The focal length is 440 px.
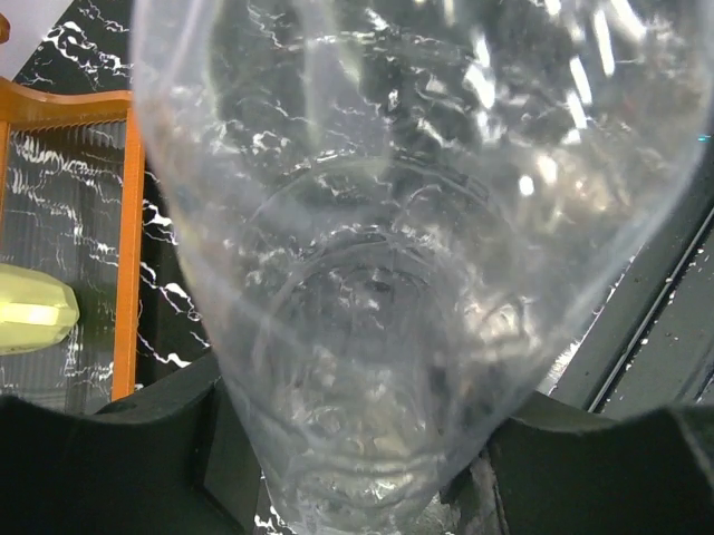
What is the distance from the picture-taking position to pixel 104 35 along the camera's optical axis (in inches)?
20.49

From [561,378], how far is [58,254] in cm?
53.9

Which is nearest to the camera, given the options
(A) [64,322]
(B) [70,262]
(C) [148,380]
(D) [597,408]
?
(A) [64,322]

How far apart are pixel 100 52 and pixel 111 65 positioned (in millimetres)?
23

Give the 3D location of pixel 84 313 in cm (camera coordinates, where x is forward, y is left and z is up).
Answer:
(46.2, 29.4, -4.5)

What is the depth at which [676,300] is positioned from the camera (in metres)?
0.396

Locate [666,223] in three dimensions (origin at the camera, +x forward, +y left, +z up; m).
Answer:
(0.414, -0.296, 0.046)

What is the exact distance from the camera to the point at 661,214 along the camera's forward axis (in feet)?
1.364

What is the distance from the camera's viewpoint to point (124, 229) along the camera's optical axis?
45.0 centimetres

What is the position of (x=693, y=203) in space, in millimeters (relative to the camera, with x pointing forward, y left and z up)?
(413, -322, 66)

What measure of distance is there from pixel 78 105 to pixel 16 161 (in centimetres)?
12.0

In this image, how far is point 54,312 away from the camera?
0.351 m

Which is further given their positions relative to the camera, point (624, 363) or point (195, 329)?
point (195, 329)

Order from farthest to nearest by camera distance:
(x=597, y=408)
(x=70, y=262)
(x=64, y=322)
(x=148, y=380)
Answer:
1. (x=70, y=262)
2. (x=148, y=380)
3. (x=597, y=408)
4. (x=64, y=322)

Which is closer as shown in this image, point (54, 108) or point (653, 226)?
point (653, 226)

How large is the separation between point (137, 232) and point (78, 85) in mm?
218

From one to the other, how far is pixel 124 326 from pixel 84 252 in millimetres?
109

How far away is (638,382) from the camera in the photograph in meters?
0.389

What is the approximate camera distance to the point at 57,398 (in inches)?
17.68

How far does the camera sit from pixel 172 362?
445 mm

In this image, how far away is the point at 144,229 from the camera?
18.60 inches

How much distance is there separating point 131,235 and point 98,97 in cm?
15.4

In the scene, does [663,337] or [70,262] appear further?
[70,262]
